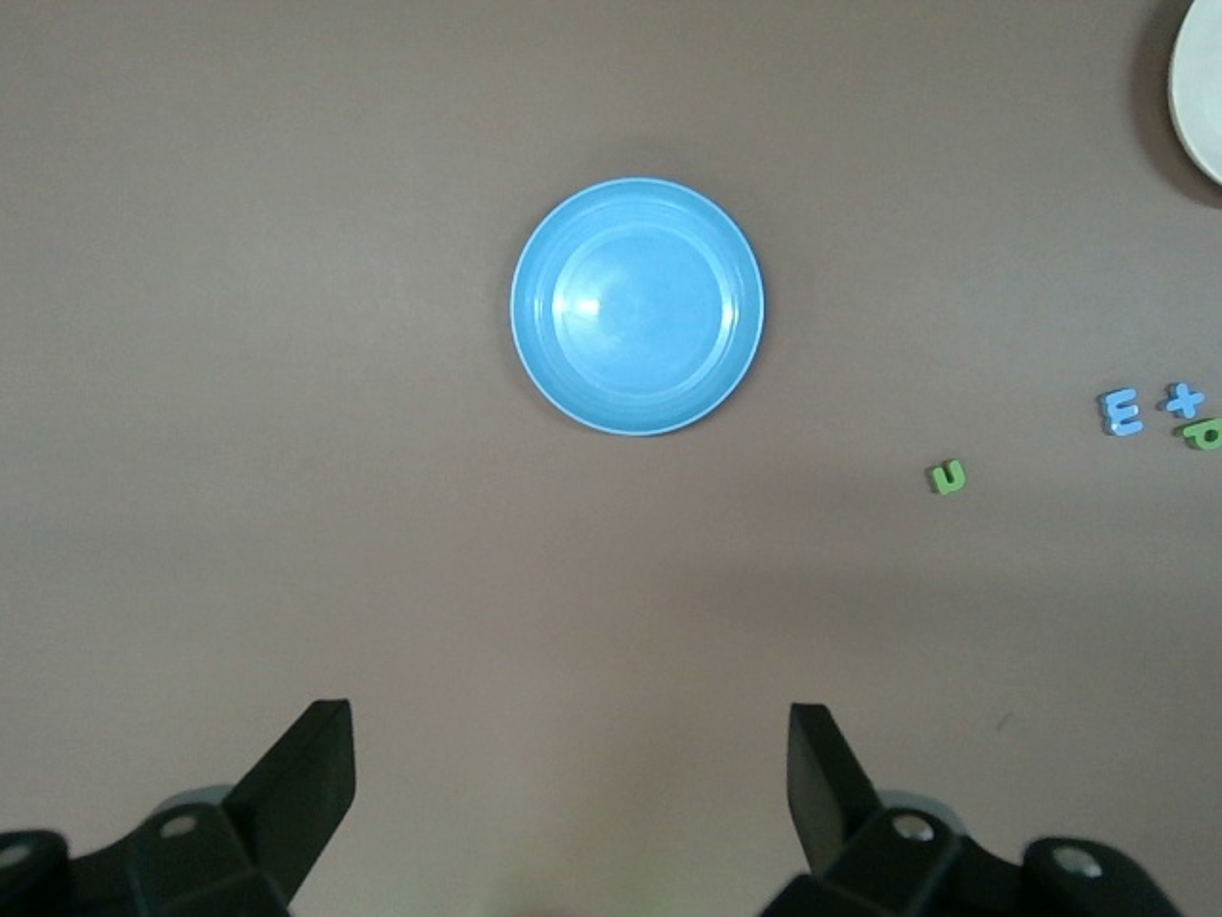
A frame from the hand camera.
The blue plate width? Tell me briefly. Just about 7.8 in.
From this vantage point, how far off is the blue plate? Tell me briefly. Depth: 23.5 in.
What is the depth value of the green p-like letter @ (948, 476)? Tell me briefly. The green p-like letter @ (948, 476) sits about 24.1 in away.
